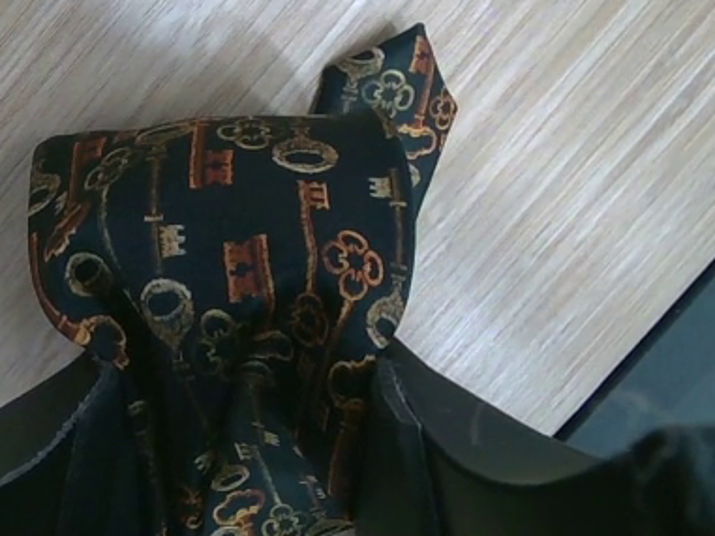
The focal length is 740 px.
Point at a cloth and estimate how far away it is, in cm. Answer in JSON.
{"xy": [224, 257], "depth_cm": 11.0}
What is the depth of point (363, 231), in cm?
11.1
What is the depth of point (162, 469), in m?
0.117
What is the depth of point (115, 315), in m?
0.113
